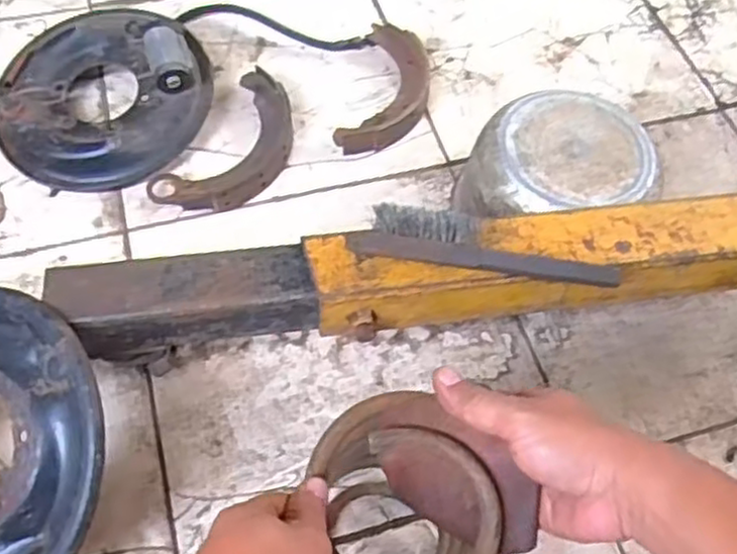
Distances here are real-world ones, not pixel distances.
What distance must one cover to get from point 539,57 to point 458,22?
4.97 inches

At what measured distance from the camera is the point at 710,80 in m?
1.02

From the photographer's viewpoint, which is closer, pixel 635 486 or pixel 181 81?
pixel 635 486

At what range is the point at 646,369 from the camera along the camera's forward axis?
79.6cm

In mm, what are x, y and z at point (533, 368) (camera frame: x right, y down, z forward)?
(178, 98, 795)

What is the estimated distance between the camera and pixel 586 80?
100.6 cm

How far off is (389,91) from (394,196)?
0.16 meters

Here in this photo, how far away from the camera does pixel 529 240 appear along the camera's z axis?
0.68 meters

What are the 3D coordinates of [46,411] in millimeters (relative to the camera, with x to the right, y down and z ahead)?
(-265, 111, 609)

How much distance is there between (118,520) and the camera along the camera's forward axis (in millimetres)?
700

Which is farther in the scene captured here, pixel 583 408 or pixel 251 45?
pixel 251 45

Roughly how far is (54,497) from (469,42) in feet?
2.54

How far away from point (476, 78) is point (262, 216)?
353 millimetres

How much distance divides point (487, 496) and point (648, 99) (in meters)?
0.74

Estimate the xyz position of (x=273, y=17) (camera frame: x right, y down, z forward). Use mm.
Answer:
(-134, -365, 1041)

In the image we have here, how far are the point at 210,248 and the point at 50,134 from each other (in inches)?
9.19

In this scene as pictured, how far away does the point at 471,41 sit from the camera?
1031 millimetres

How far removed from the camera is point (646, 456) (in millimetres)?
364

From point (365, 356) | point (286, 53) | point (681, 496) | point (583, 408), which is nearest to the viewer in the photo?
point (681, 496)

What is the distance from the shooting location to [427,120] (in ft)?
3.16

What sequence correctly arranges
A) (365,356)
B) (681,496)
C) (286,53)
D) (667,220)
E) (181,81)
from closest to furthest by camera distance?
1. (681,496)
2. (667,220)
3. (365,356)
4. (181,81)
5. (286,53)

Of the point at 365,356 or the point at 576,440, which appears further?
the point at 365,356

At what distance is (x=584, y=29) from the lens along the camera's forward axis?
3.477ft
